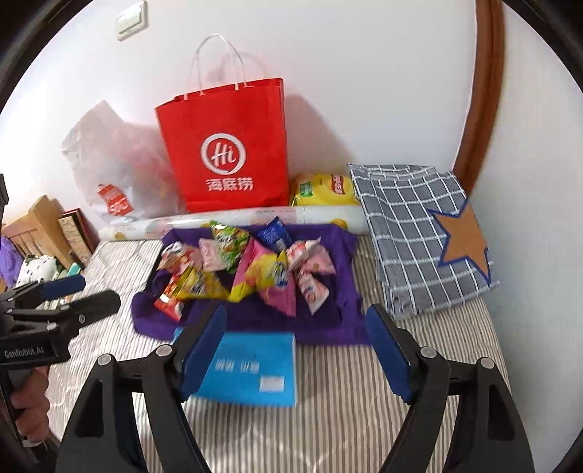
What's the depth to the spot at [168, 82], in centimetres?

32.6 centimetres

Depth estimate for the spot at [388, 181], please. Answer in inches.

16.9 inches

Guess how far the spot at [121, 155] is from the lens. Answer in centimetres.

31.1 centimetres

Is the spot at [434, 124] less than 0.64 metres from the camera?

yes

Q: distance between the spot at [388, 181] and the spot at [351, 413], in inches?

16.8 inches

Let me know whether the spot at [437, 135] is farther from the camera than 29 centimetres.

yes

